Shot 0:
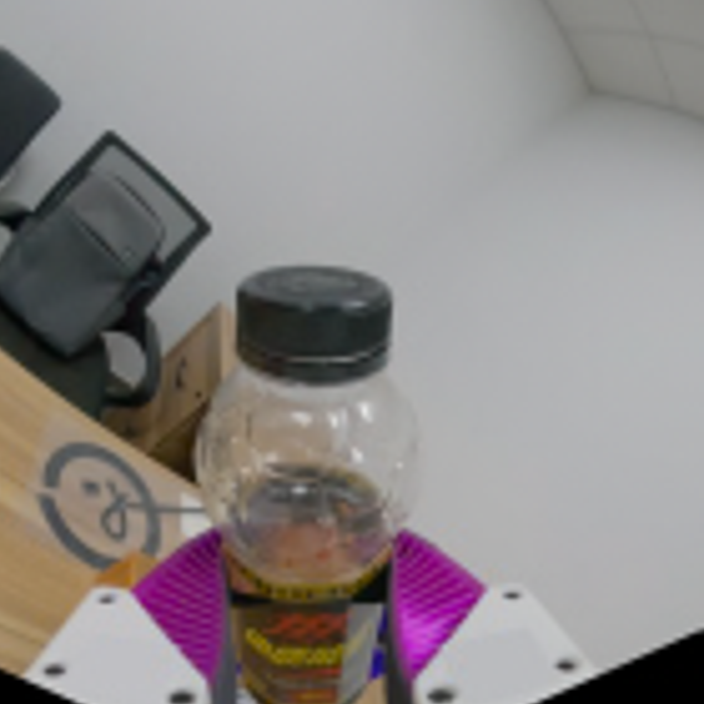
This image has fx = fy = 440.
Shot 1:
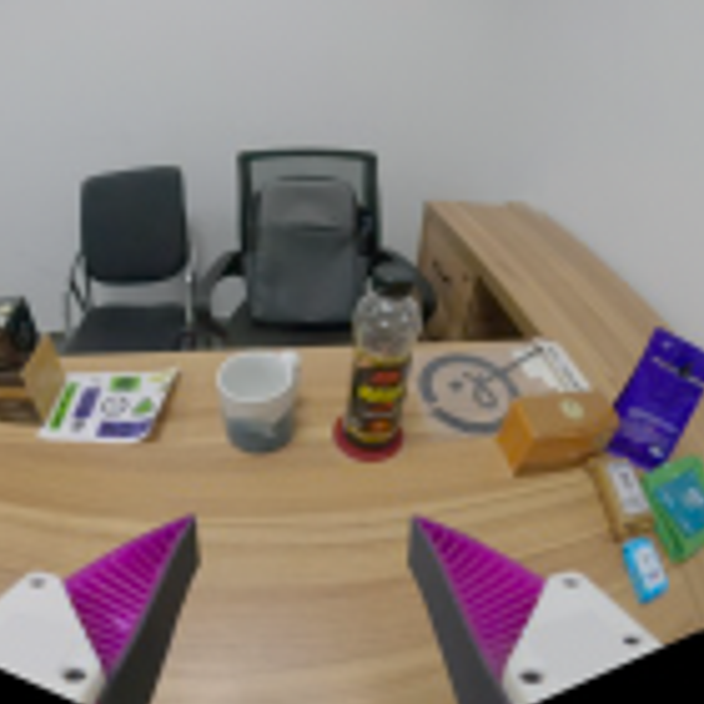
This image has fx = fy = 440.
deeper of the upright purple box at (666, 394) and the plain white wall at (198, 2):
The plain white wall.
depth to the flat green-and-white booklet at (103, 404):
54.4 cm.
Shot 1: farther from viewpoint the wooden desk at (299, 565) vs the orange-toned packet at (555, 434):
The orange-toned packet.
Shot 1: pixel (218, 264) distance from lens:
120.0 cm.
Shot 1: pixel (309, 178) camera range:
114.1 cm.
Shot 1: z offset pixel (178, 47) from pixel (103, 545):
80.5 cm.
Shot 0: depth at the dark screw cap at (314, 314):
8.5 cm.
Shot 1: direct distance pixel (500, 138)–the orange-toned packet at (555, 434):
152.9 cm.
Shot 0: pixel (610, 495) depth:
70.2 cm.
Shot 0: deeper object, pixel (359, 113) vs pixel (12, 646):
Pixel (359, 113).
